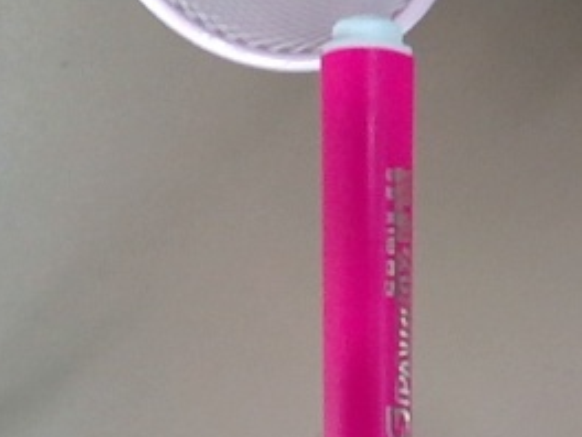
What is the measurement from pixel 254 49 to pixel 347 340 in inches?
4.74

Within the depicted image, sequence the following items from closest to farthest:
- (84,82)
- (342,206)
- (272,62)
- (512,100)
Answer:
(342,206) < (272,62) < (512,100) < (84,82)

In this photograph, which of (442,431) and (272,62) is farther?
(442,431)

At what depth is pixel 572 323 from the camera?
45.0cm

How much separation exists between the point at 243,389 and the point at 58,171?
0.621ft

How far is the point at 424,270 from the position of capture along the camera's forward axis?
43.6cm

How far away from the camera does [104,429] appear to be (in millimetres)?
592

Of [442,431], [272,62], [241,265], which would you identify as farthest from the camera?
[442,431]

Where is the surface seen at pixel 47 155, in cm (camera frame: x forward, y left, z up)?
(41.3, 10.9, 2.8)

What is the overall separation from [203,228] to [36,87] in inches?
3.95

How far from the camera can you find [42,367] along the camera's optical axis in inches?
21.43

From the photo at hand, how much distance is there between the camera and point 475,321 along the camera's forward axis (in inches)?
18.05

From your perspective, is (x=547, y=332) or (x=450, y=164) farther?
(x=547, y=332)

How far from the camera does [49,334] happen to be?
1.698 ft

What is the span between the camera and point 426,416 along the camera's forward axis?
0.533m

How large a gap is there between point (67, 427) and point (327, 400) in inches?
19.42

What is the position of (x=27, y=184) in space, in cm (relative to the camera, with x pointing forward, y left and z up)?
(42.8, 12.2, 1.5)

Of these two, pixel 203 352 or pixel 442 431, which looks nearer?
pixel 203 352

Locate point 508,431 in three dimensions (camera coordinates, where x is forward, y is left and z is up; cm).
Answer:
(53.5, -14.1, -13.9)

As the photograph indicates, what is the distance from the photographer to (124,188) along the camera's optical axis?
0.422m

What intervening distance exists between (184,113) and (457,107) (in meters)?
0.118

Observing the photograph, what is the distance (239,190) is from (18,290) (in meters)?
0.154

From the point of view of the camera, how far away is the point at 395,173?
13.1cm
